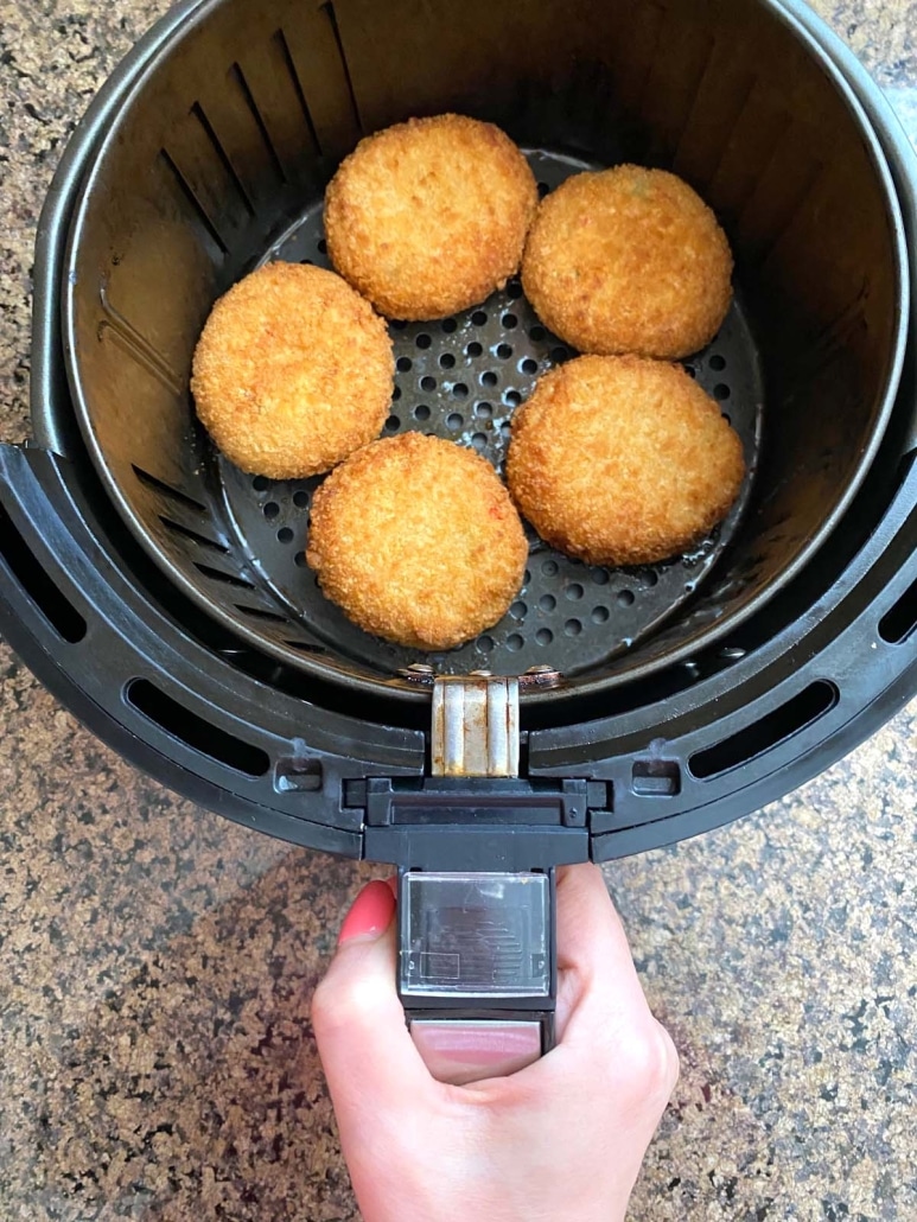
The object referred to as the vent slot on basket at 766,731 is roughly 4.0cm long.
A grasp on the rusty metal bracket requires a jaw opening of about 2.4cm.
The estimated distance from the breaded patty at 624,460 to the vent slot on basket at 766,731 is 11.3cm.
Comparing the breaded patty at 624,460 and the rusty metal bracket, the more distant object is the breaded patty.
